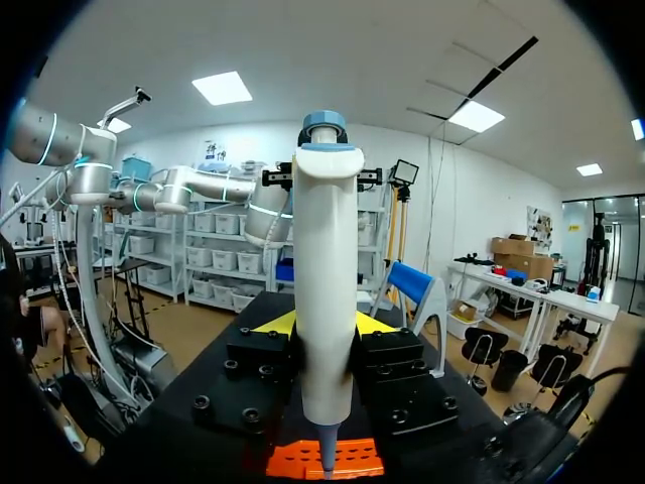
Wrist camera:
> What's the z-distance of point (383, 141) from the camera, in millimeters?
2717 mm or so.
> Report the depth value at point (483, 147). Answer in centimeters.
254.6 cm.
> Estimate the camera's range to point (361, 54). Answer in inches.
It's roughly 52.4 in from the lens.
